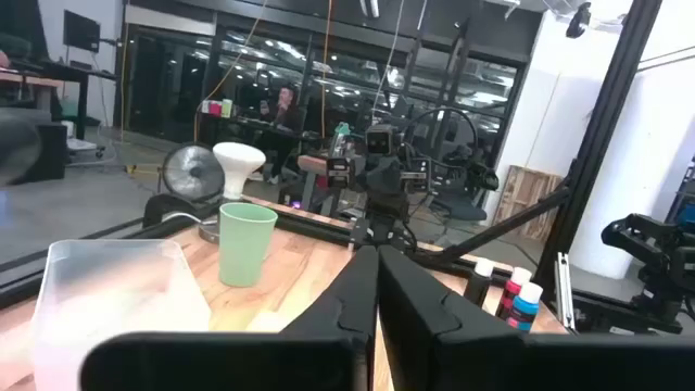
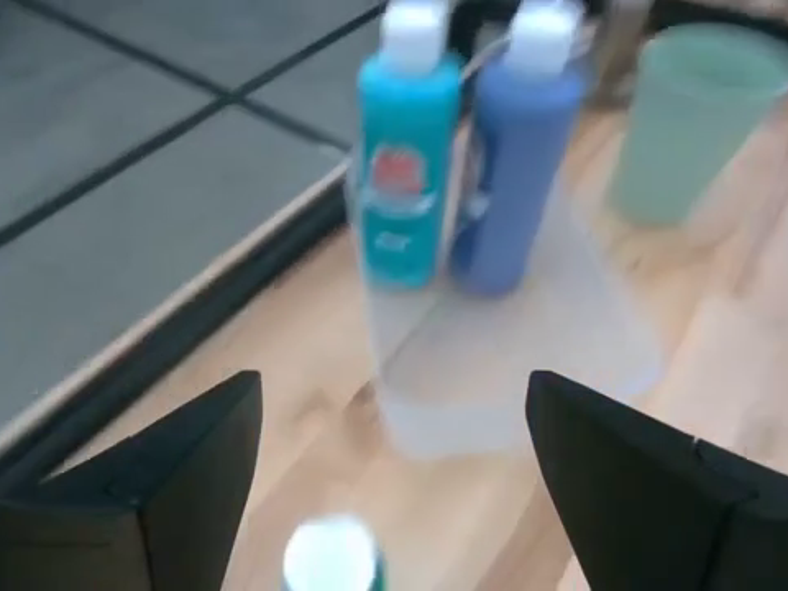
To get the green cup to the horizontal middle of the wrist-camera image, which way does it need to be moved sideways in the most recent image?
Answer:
Left.
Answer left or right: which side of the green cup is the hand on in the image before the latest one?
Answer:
Right.
